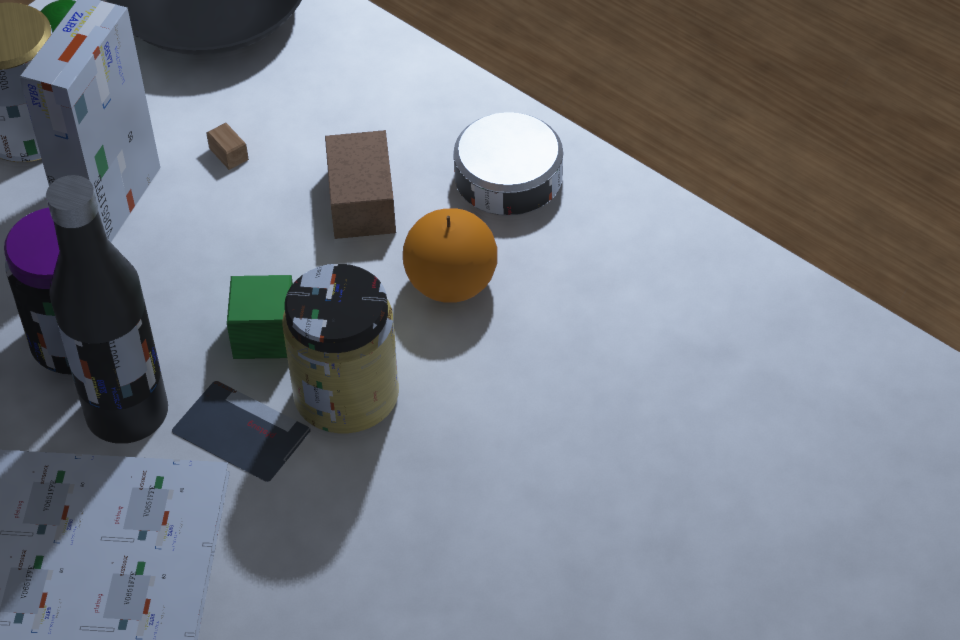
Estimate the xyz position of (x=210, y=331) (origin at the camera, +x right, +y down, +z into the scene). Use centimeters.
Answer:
(-20.0, 0.9, 150.0)

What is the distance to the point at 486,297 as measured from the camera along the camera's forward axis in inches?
59.65

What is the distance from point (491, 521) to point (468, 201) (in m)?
0.29

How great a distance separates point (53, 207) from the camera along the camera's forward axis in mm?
1269

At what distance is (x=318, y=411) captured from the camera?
141.7 centimetres

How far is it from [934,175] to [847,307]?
1.27 metres

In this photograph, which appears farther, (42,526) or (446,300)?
(446,300)

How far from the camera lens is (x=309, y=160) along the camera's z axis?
63.29 inches

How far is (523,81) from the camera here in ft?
9.32

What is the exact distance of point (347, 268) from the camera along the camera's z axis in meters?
1.39

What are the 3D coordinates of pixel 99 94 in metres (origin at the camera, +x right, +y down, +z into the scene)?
(-0.276, -0.164, 1.469)

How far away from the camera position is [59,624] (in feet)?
4.37

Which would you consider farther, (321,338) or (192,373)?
(192,373)

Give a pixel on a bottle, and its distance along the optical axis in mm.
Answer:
(103, 321), 1331 mm

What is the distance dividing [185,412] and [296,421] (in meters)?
0.08

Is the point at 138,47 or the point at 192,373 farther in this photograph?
the point at 138,47

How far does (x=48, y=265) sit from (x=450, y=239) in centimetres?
28.6

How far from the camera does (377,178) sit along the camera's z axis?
5.050 feet

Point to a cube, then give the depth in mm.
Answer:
[257, 316], 1450 mm
